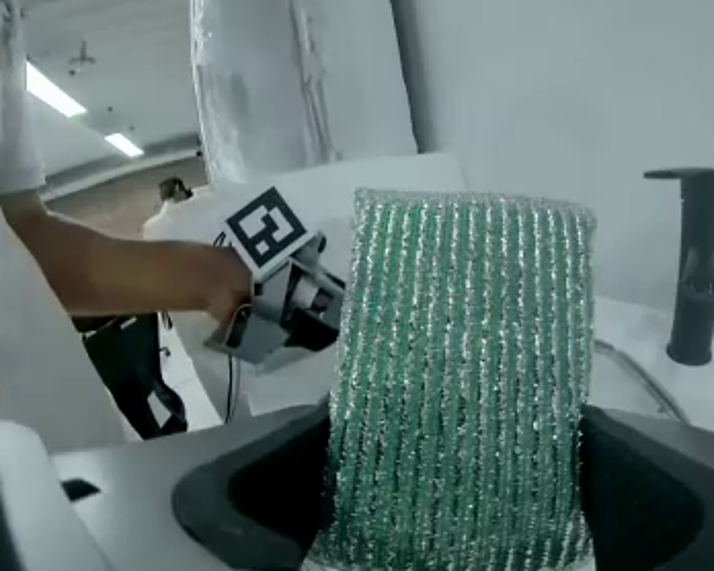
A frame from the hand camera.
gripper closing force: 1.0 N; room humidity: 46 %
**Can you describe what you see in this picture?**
A green and silver striped scrubbing sponge stands upright close to the camera, while behind it a person's arm holds a device with a black and white square marker in a white room with ceiling lights.

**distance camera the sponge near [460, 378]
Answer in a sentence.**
It's 75 millimetres away.

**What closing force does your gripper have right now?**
The gripper closing force is 1.0 N.

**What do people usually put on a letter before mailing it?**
A postage stamp.

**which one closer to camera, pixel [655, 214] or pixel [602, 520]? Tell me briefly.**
Pixel [602, 520], I think.

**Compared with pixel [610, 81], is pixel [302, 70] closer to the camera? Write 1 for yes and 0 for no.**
0

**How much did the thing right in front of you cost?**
I can't tell from the photo.

